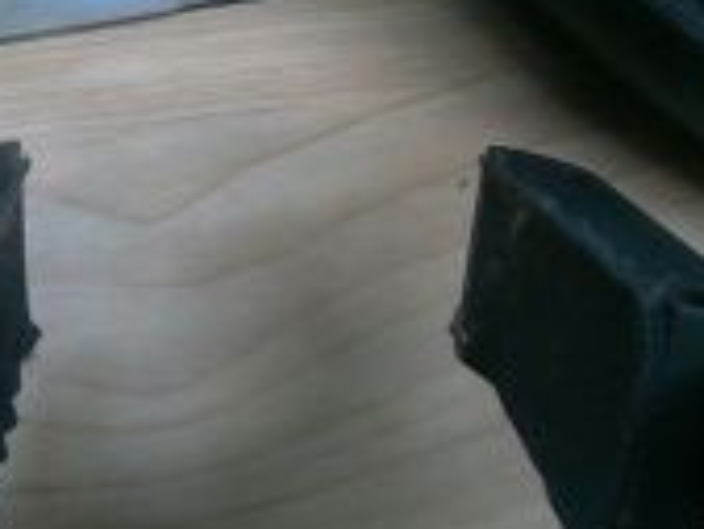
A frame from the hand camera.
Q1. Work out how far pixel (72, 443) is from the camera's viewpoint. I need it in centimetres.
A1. approx. 11.7 centimetres

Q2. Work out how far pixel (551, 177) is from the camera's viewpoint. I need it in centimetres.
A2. approx. 9.7 centimetres

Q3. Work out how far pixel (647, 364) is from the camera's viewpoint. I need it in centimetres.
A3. approx. 7.8 centimetres

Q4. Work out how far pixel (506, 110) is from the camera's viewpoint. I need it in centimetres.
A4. approx. 15.1 centimetres

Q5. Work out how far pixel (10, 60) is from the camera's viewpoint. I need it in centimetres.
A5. approx. 13.6 centimetres

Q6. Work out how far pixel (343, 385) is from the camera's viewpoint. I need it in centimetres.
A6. approx. 12.7 centimetres

